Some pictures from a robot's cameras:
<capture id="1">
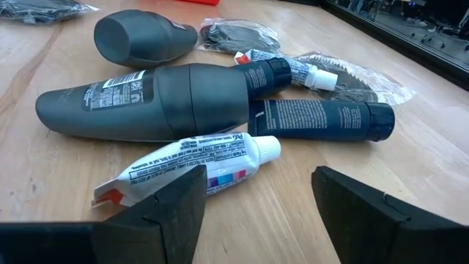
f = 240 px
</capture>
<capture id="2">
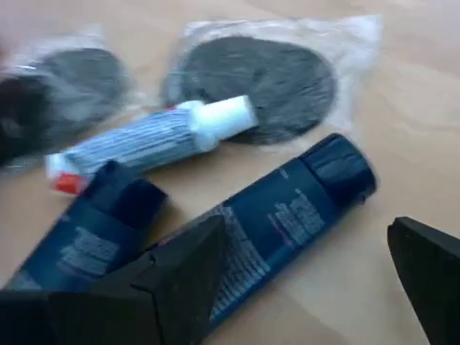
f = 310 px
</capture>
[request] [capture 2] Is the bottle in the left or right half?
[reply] left
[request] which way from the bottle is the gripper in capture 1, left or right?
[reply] left
